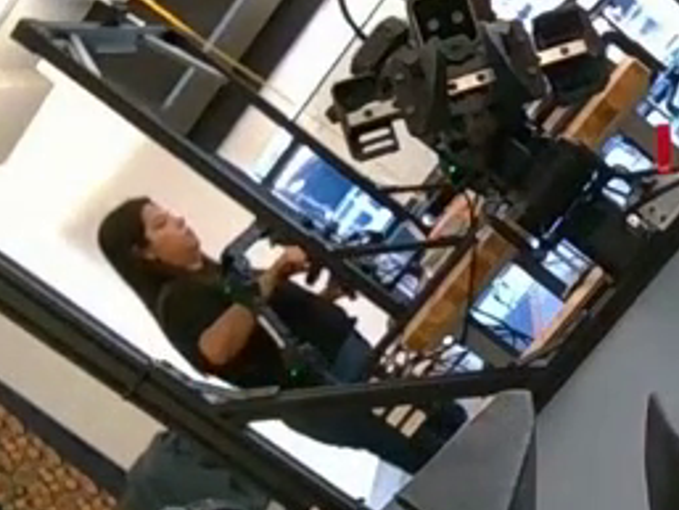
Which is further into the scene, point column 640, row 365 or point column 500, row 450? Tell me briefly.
Point column 640, row 365 is farther.
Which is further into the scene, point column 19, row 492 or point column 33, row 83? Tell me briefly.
Point column 33, row 83 is farther.
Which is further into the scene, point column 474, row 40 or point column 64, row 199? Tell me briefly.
Point column 64, row 199 is farther.
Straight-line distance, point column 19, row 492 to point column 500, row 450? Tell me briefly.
3.82 m
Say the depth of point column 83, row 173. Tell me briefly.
The camera is 4.12 m from point column 83, row 173.
